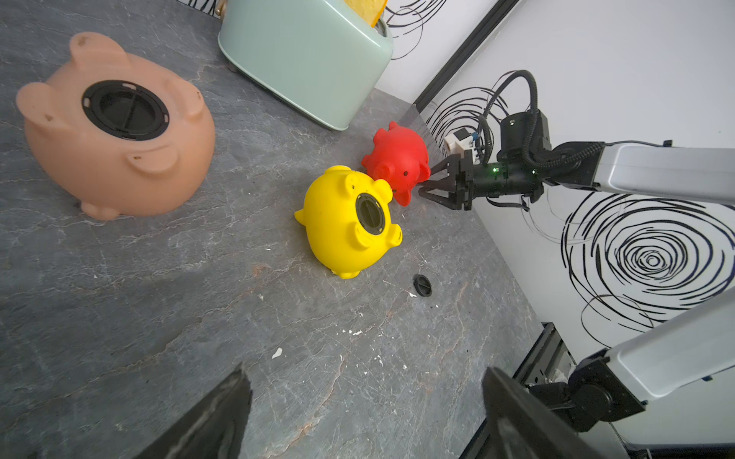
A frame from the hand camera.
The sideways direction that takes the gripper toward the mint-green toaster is left.
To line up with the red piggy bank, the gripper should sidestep right.
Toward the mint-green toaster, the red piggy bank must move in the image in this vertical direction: up.
